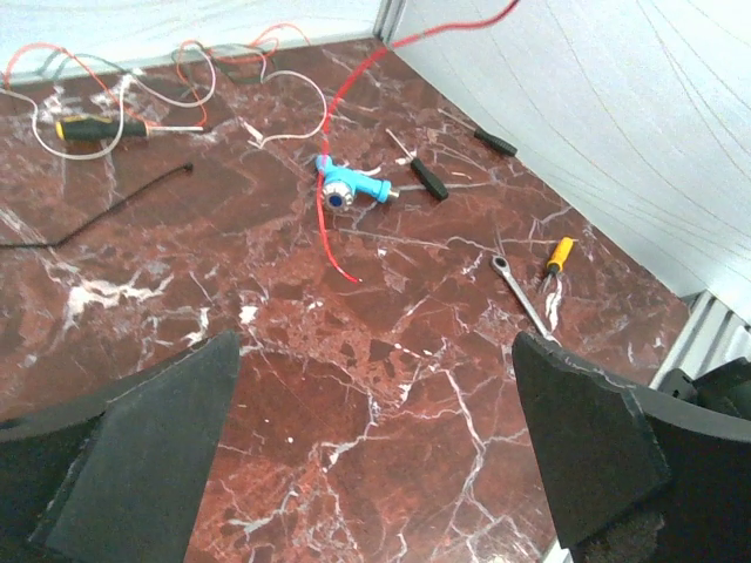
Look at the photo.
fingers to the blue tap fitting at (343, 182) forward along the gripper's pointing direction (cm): 33.7
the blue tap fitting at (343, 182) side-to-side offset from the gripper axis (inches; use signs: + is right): -1.2
